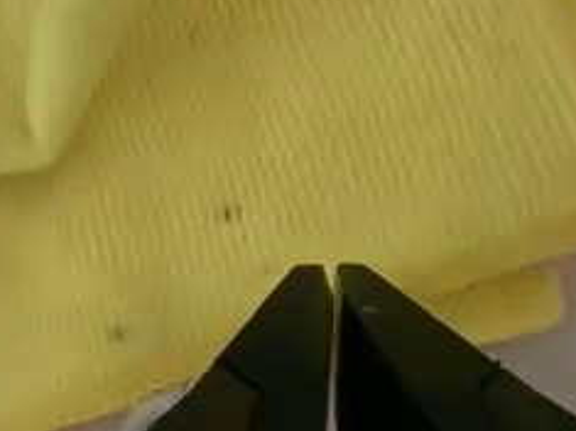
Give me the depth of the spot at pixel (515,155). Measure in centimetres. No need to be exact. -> 12 centimetres
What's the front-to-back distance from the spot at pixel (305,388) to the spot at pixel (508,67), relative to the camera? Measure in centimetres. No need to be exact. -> 5 centimetres
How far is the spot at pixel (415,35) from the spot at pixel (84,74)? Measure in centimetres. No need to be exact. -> 5 centimetres
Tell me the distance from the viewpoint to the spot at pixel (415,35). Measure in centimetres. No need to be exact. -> 12 centimetres
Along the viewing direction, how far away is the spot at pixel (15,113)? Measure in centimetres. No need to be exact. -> 13 centimetres
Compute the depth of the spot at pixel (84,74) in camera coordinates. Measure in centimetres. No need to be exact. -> 13 centimetres
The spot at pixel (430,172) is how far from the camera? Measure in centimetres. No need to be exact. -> 12 centimetres
